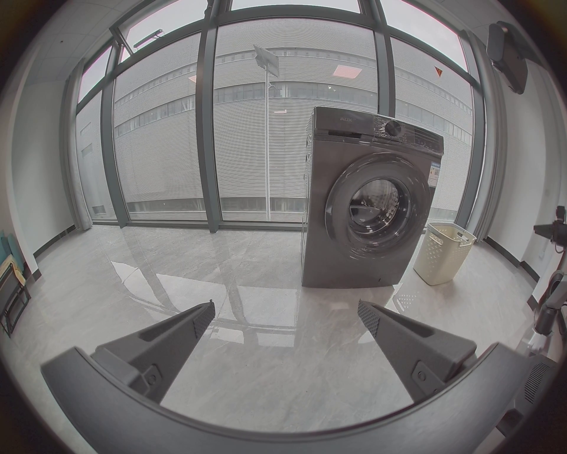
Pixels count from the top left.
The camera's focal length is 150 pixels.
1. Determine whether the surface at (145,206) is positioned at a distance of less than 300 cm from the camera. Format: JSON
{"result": true}
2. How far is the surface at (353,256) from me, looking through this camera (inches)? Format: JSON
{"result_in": 26.6}
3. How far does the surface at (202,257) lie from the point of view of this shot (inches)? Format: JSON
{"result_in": 40.4}
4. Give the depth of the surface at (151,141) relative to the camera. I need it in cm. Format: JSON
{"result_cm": 110.7}
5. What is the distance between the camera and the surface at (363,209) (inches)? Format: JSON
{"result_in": 24.2}
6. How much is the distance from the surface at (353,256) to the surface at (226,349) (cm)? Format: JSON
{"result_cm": 67.9}
